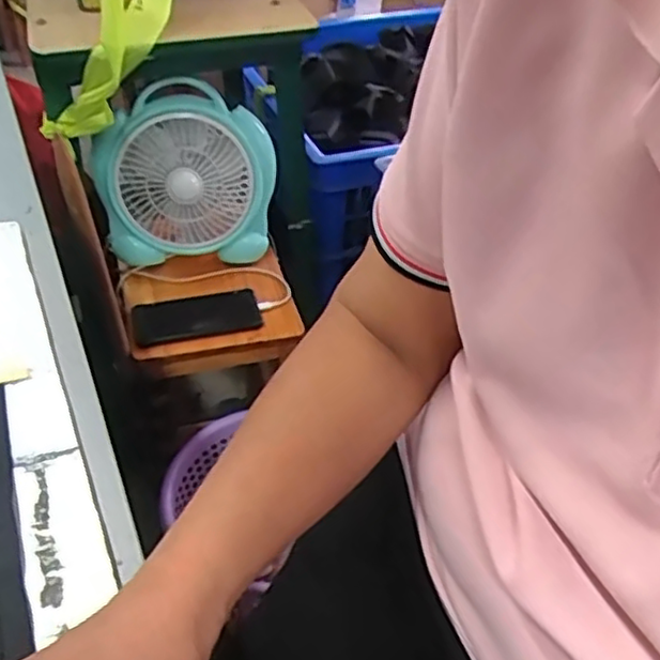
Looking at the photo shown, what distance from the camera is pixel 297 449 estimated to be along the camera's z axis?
341 mm

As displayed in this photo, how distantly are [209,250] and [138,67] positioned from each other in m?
0.259

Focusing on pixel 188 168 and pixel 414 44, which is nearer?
pixel 188 168

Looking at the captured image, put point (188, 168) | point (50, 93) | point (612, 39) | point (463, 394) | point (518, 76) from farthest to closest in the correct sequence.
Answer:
point (188, 168)
point (50, 93)
point (463, 394)
point (518, 76)
point (612, 39)

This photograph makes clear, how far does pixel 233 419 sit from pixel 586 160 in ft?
2.665

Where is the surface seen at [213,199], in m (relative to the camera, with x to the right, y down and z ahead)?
(-0.159, -0.178, 0.984)

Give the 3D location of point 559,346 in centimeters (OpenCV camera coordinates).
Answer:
(8.5, 0.6, 26.8)

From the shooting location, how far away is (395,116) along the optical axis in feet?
4.656

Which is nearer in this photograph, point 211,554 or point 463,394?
point 211,554

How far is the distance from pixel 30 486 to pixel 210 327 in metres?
0.641

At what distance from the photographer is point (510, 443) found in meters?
0.310

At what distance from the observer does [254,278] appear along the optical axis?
100.2 cm

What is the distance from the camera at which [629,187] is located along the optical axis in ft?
0.748

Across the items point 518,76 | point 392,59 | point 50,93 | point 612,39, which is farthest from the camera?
point 392,59

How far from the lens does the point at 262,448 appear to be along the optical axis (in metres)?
0.340

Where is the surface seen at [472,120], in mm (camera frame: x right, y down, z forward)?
(51, -75, 264)

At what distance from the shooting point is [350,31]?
4.969ft

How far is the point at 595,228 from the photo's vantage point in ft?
0.788

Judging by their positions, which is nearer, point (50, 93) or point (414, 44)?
point (50, 93)

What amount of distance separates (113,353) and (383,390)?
0.788 meters

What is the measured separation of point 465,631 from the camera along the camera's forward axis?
1.196ft

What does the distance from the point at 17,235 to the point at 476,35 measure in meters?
0.421

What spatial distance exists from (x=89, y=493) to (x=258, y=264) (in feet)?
2.319
